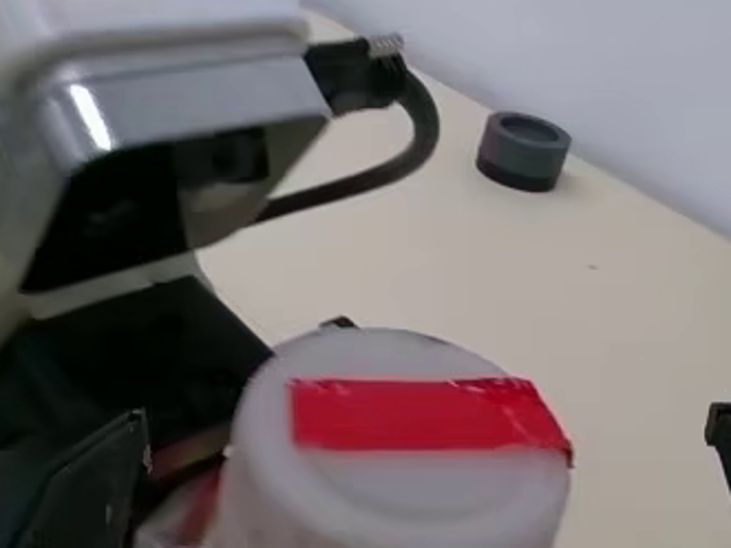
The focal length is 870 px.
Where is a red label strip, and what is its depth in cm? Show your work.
Location: (336, 414)
Opposite edges: (293, 408), (556, 420)
Apparent size = sqrt((556 - 293)^2 + (420 - 408)^2) = 263 px
Real size: about 3.1 cm
Distance from the camera = focal length * real size / apparent size = 870 * 3.1 / 263 = 10.3 cm
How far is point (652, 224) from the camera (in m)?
0.655
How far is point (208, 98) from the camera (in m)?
0.112
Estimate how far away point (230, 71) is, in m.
0.115
